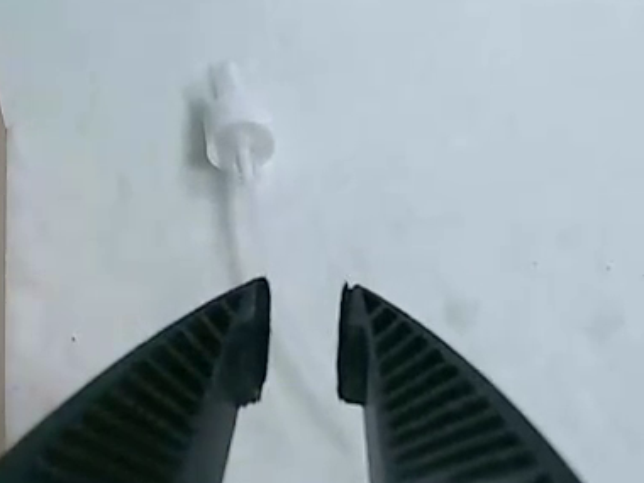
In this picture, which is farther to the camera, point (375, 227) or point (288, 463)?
point (375, 227)

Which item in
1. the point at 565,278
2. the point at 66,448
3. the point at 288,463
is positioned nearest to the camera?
the point at 66,448

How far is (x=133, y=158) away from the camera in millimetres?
278

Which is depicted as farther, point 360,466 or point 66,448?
point 360,466

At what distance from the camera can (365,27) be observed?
0.34 metres

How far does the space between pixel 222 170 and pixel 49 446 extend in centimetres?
19.2

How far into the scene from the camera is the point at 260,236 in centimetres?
26.6

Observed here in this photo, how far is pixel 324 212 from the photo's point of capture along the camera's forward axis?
275 millimetres

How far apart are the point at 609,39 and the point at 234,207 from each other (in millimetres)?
200

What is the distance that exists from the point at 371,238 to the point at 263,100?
7.6cm

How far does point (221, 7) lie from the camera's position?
336 mm

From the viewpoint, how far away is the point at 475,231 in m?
0.28

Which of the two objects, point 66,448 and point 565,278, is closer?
point 66,448

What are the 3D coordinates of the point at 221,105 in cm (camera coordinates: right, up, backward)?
(-3.9, 5.2, -29.1)

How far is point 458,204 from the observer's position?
11.17 inches

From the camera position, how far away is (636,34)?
356mm

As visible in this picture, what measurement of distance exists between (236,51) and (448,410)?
0.24 metres

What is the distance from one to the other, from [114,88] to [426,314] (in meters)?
0.15

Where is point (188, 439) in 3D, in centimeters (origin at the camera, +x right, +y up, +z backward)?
(-1.7, -2.5, -10.0)

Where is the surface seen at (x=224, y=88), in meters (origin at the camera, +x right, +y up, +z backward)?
(-0.038, 0.060, -0.297)

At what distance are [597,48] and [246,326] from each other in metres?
0.28

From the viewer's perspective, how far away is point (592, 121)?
0.32m

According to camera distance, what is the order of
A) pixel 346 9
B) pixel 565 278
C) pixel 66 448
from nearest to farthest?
pixel 66 448 → pixel 565 278 → pixel 346 9
